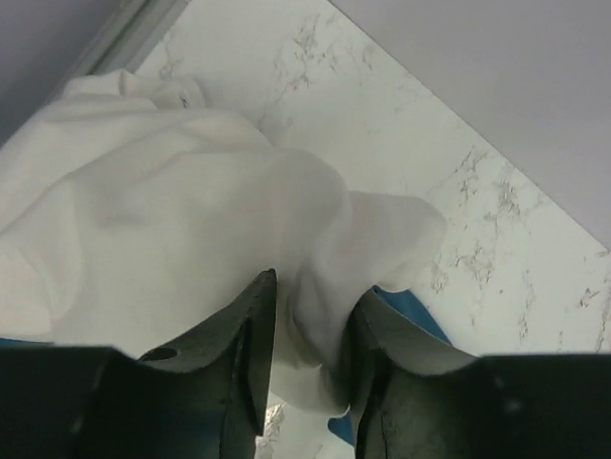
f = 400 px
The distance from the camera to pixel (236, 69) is 12 inches.
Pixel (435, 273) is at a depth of 14 inches.
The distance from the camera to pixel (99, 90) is 11 inches.
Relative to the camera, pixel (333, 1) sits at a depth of 13 inches.
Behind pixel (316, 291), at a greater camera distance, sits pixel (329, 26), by 8 inches.
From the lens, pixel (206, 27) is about 12 inches away.
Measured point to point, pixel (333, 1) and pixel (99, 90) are 8 inches apart.
